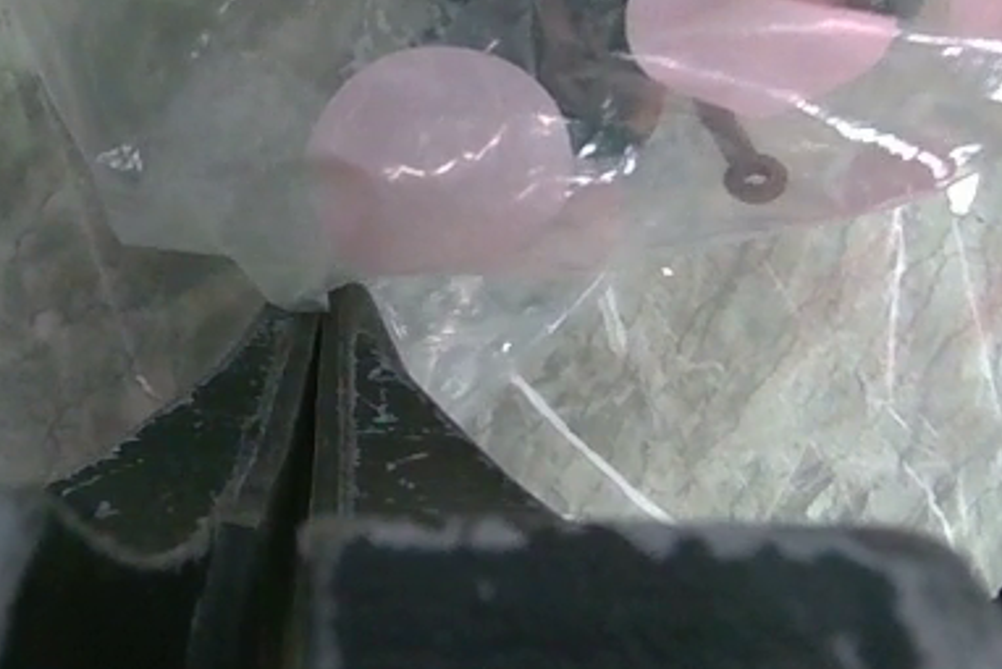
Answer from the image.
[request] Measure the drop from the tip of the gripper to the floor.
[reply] The drop is 2.3 cm.
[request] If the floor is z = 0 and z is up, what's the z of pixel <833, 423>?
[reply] It's 0.0 cm up.
